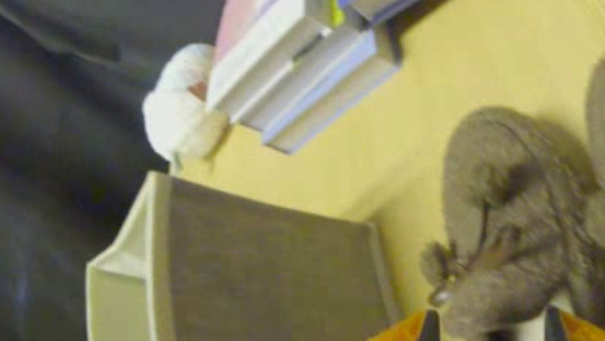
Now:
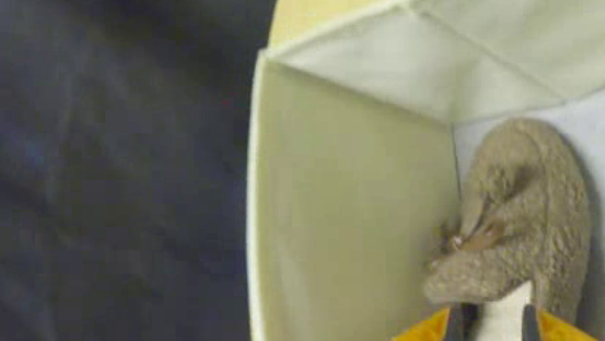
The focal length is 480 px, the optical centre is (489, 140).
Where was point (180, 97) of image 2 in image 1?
hidden
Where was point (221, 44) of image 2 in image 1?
hidden
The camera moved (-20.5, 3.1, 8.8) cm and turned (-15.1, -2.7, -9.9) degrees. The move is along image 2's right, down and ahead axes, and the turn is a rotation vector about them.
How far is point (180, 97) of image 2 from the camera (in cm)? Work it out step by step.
In image 1: hidden, so can't triangulate
Estimated depth ~ 55.1 cm
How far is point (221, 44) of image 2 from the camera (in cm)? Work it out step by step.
In image 1: hidden, so can't triangulate
Estimated depth ~ 61.3 cm
